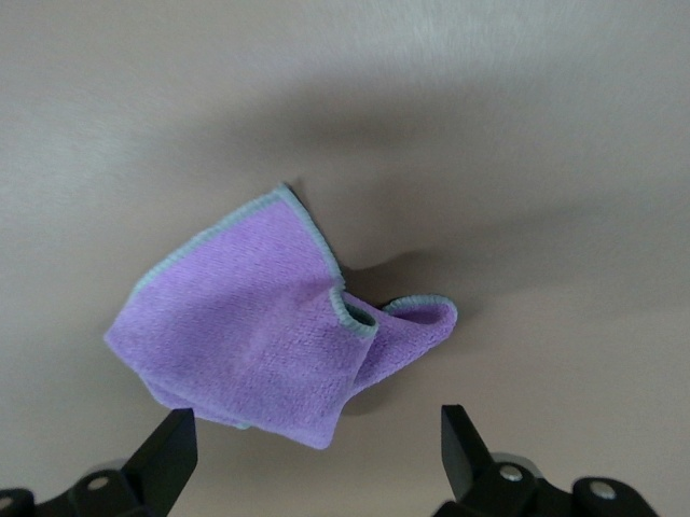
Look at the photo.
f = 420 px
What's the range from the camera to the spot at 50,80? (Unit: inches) about 7.9 in
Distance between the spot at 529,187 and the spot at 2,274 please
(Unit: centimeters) about 30.2 cm
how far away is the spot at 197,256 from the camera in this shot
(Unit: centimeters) about 22.5 cm
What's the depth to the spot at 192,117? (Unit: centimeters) about 19.8 cm
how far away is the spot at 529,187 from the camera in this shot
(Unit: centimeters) about 18.9 cm
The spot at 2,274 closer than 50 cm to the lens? yes
